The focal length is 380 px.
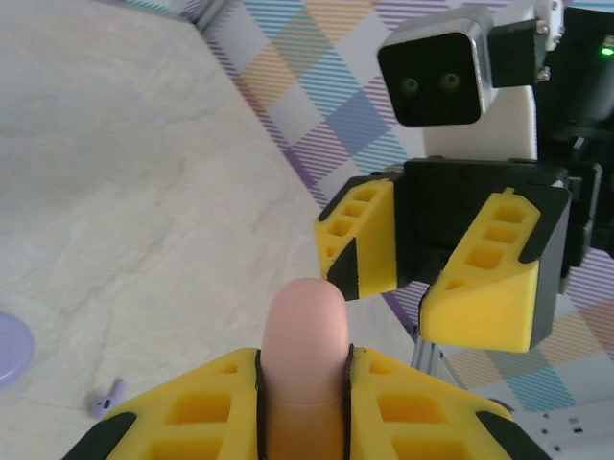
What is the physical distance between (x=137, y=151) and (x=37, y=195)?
0.127 m

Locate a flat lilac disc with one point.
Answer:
(11, 348)

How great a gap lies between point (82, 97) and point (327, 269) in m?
0.382

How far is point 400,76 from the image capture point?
165 millimetres

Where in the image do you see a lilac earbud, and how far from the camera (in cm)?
(108, 397), 26.9 cm

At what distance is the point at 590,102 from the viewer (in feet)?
0.637

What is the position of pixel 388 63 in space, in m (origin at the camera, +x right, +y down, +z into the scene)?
(0.038, -0.074, 0.164)

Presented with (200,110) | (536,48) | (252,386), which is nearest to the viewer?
(252,386)

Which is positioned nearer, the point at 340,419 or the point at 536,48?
the point at 340,419

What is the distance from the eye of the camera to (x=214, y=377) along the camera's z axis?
2.94 inches

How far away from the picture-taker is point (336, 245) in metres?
0.155

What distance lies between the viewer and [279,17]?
0.677 metres

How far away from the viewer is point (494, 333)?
124mm

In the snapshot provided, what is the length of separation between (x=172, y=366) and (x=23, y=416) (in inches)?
4.28

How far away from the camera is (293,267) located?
0.526 metres

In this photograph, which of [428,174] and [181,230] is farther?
[181,230]

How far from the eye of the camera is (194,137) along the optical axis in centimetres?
50.5

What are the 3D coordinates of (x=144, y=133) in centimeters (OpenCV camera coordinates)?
(-18.3, -11.4, 43.7)

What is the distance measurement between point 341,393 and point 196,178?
1.386 feet
